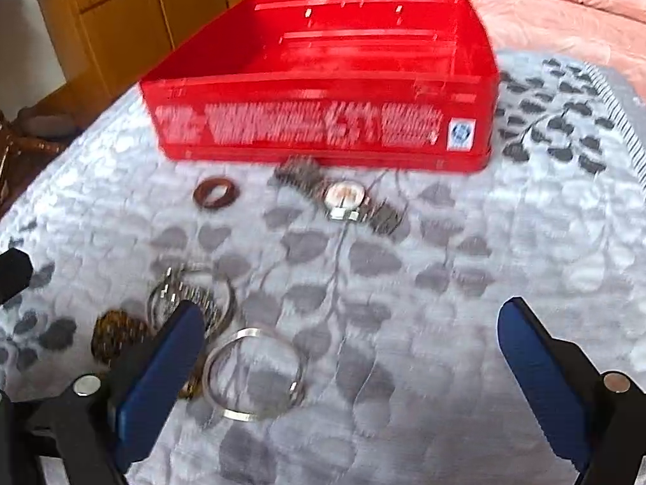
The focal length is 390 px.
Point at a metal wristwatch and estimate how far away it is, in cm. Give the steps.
Pixel: (345, 200)
Edge pixels: (328, 216), (346, 180)
Apparent span = sqrt((346 - 328)^2 + (216 - 180)^2) = 40 px
Physical span: about 2.5 cm
Depth = focal length * physical span / apparent span = 390 * 2.5 / 40 = 24.4 cm
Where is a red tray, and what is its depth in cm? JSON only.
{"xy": [359, 76], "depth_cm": 21.7}
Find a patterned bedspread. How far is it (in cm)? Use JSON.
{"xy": [412, 468], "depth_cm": 12.6}
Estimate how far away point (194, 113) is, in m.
0.253
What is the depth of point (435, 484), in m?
0.119
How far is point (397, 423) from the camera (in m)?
0.141
